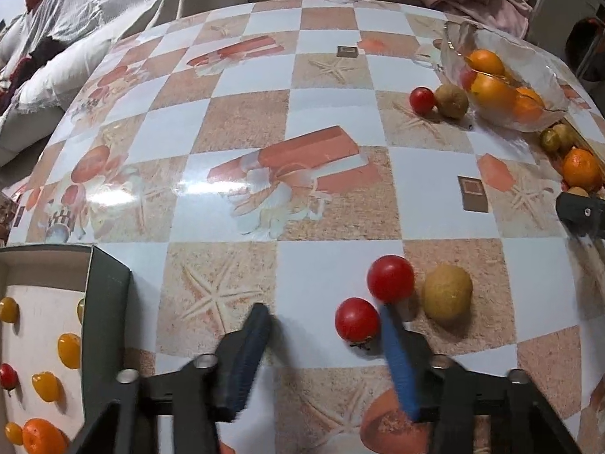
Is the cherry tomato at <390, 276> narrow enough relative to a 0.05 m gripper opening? Yes.
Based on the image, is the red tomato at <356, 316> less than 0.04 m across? Yes.
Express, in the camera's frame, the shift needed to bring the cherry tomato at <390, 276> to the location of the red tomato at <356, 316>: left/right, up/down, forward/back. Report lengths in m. left 0.015, down 0.016, back 0.002
